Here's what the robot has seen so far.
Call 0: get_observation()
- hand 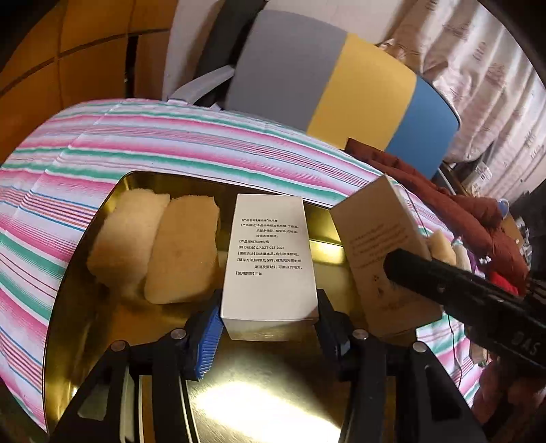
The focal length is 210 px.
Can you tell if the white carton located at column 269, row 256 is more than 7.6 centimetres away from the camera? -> Yes.
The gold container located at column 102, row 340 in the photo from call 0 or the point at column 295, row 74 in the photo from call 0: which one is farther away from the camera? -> The point at column 295, row 74 in the photo from call 0.
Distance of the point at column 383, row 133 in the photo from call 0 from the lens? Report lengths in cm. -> Around 74.8 centimetres.
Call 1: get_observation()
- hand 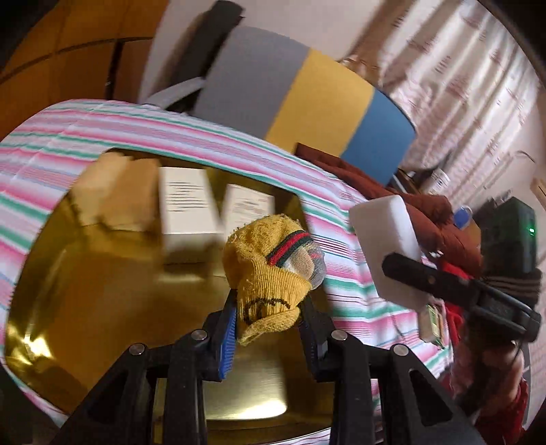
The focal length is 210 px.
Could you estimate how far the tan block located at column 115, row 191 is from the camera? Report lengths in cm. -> Around 16.0 centimetres.
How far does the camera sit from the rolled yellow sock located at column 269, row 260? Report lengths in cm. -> Around 10.9 centimetres.
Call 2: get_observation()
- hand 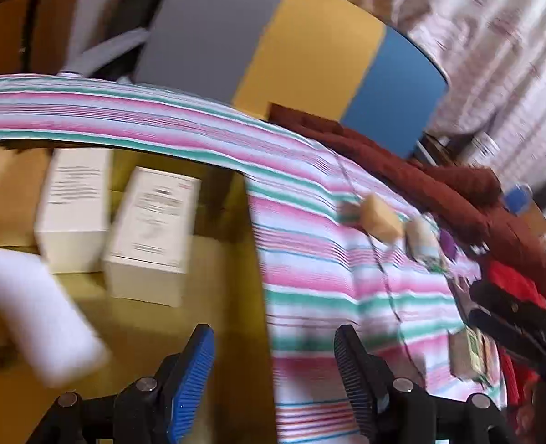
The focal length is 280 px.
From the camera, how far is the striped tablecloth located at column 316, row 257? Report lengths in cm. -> Around 29.2 centimetres.
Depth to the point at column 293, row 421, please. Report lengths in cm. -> Around 16.5 centimetres.
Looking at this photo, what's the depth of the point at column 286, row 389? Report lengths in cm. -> Around 18.2 centimetres.
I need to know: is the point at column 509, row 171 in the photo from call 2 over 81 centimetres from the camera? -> Yes.
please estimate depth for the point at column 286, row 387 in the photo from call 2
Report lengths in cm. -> Around 18.3 centimetres.
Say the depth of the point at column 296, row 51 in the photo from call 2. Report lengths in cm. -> Around 80.7 centimetres.
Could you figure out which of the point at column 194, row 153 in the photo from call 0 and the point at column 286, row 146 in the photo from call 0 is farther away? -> The point at column 286, row 146 in the photo from call 0.
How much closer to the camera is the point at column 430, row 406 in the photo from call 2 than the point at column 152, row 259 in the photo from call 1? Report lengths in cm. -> 13.2 centimetres.
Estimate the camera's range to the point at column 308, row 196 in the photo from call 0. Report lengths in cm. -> Around 26.8 centimetres.
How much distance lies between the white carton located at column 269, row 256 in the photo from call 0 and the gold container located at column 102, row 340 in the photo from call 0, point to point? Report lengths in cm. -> Around 15.0 centimetres.
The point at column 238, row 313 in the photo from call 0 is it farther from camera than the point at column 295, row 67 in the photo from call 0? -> No.
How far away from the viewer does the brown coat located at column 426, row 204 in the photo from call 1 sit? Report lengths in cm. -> Around 57.5 centimetres.
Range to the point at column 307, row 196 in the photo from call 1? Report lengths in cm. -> Around 38.3 centimetres.
